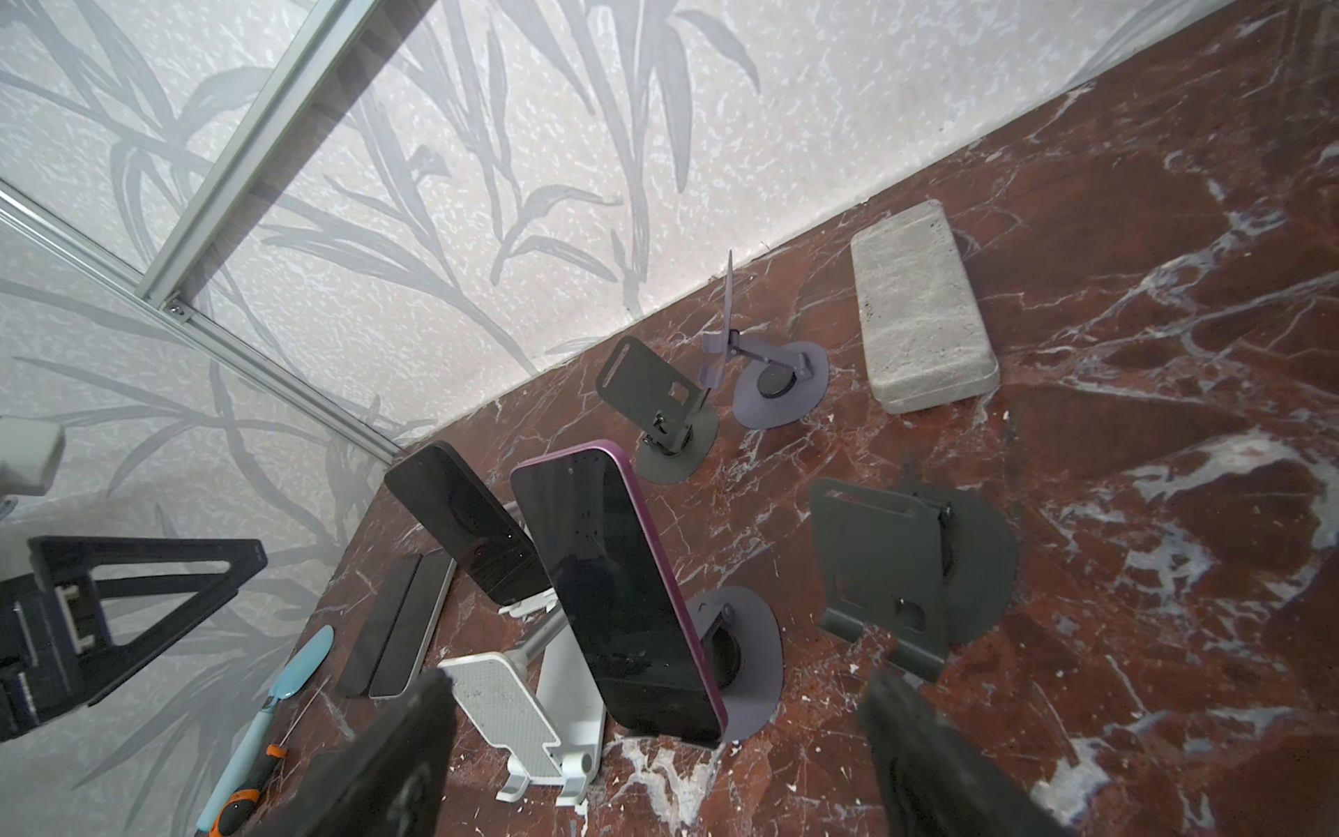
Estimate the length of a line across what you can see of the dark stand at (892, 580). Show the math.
True size ≈ 8.8 cm
Edge pixels: (824, 576), (1011, 588)
Apparent size = √((1011 - 824)² + (588 - 576)²) = 187 px
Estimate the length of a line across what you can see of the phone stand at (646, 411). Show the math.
True size ≈ 11.3 cm
Edge pixels: (598, 378), (706, 454)
Apparent size = √((706 - 598)² + (454 - 378)²) = 132 px
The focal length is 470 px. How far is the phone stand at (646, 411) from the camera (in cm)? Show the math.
Distance = focal length · true size / apparent size = 470 · 11.3 / 132 = 40.2 cm
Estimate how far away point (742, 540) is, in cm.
32.7
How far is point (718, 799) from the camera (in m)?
0.25
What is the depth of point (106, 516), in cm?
60.5
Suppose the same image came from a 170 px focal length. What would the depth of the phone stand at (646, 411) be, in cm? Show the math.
Distance = focal length · true size / apparent size = 170 · 11.3 / 132 = 14.6 cm
